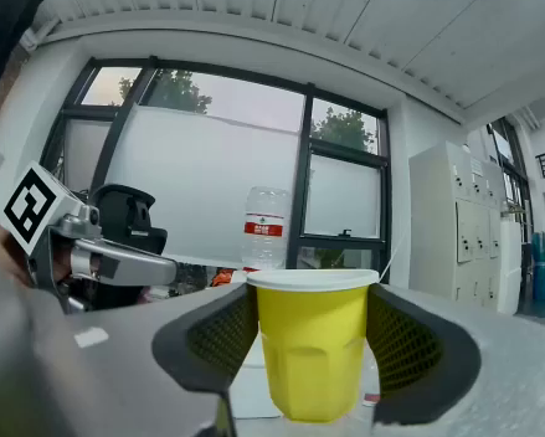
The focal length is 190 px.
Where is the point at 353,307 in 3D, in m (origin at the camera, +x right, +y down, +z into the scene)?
(0.043, 0.051, 0.095)

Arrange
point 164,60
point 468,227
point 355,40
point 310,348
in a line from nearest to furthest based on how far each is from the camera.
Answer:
point 310,348 < point 468,227 < point 355,40 < point 164,60

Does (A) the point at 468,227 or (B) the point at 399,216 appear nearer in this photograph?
(A) the point at 468,227

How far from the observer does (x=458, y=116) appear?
1.372 meters

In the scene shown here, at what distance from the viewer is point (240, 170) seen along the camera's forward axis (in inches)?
57.06

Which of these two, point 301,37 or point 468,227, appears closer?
point 468,227

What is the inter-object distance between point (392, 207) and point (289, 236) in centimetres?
96.2

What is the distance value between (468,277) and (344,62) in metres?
1.977

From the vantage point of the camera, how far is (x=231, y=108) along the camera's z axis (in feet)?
4.800

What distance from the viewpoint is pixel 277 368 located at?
103mm

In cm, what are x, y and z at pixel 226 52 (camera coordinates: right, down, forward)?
(-47.4, -140.6, 129.5)

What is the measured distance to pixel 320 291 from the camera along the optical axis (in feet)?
0.302

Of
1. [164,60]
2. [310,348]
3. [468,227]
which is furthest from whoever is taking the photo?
[164,60]

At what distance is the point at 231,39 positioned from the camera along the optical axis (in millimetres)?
1156

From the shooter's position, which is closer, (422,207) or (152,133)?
(422,207)

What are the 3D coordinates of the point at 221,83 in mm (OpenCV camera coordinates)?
(-512, -1188, 1467)

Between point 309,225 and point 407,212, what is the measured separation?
2.691 ft

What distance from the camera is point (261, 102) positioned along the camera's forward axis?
1494 millimetres

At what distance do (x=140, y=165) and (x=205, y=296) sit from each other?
1697 mm

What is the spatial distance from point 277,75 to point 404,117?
1286 millimetres

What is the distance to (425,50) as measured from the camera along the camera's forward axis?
0.933 metres

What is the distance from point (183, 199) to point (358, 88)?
6.050ft

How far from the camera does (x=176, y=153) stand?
1.404m
